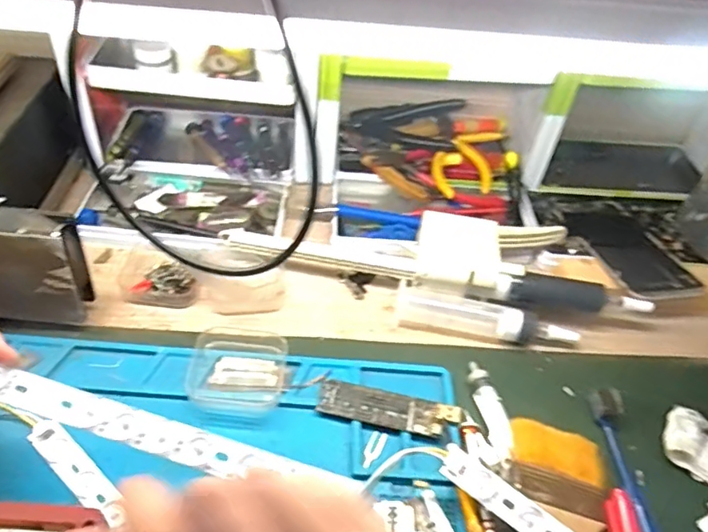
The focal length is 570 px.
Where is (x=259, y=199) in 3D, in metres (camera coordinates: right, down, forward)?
(-0.090, -0.061, 0.533)

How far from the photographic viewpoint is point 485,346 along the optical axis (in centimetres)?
43.7

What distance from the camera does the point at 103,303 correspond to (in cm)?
42.2

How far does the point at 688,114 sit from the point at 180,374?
581 mm

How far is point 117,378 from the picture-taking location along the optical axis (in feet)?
1.23

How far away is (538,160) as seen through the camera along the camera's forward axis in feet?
1.80

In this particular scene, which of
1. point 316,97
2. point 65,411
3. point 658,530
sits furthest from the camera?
point 316,97

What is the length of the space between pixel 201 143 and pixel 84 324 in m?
0.26

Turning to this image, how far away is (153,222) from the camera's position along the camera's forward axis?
1.642ft

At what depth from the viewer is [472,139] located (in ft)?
1.94

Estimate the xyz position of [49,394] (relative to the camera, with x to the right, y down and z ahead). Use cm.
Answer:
(-15.7, 6.6, 27.7)

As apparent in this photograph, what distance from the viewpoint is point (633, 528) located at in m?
0.33

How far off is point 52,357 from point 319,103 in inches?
11.76

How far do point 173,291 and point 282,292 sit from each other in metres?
0.09

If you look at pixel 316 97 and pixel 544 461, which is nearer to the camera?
pixel 544 461

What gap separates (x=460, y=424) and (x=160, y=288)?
244mm

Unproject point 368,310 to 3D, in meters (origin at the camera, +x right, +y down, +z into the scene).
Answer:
(0.011, 0.037, 0.455)

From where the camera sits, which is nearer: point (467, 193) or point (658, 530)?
point (658, 530)

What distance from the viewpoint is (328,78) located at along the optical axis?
0.49 m

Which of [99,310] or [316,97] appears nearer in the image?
[99,310]

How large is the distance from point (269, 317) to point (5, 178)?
0.23 metres

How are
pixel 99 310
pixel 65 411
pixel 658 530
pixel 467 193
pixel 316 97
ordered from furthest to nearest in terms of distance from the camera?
1. pixel 467 193
2. pixel 316 97
3. pixel 99 310
4. pixel 658 530
5. pixel 65 411

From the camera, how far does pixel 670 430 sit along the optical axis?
15.17 inches
